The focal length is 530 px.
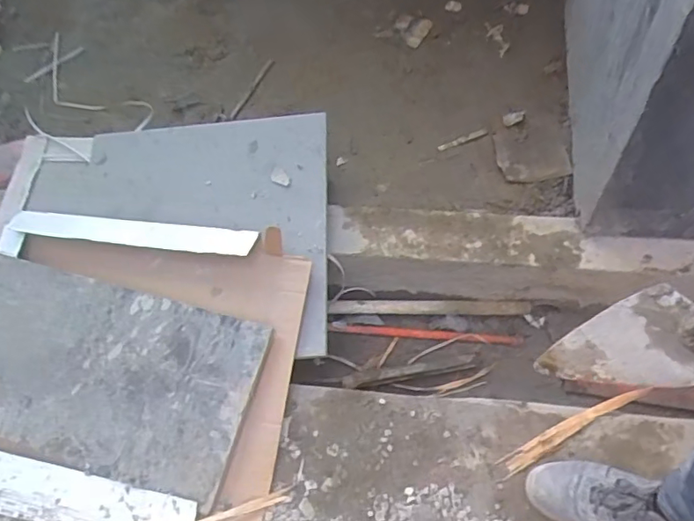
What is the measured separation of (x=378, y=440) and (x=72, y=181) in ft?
3.32

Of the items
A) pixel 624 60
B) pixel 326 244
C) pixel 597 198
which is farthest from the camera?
pixel 326 244

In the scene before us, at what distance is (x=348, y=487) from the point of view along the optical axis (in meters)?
1.02

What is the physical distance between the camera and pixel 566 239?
3.903 ft

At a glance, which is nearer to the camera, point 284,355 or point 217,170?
point 284,355

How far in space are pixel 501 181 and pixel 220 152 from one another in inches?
27.78

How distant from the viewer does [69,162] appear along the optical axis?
55.83 inches

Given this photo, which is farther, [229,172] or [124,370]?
[229,172]

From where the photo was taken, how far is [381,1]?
1.72 metres

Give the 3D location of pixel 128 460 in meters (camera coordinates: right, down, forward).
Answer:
(-0.437, 0.402, 1.072)

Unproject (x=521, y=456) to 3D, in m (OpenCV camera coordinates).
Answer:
(0.333, 0.374, 1.006)

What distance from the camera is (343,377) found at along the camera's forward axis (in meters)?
1.29

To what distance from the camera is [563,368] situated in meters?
0.62

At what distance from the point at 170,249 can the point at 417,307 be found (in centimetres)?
60.1

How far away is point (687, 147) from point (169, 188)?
43.73 inches

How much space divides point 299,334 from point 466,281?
422 mm

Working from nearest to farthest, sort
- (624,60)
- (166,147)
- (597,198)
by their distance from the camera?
(624,60)
(597,198)
(166,147)

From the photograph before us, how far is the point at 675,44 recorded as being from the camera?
74.3 centimetres

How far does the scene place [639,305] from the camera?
0.60 m

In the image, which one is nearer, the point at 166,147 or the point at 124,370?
the point at 124,370

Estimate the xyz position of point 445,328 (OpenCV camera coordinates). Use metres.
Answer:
(0.251, 0.173, 1.344)

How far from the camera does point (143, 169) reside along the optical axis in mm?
1344

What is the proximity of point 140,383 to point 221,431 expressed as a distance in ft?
0.68
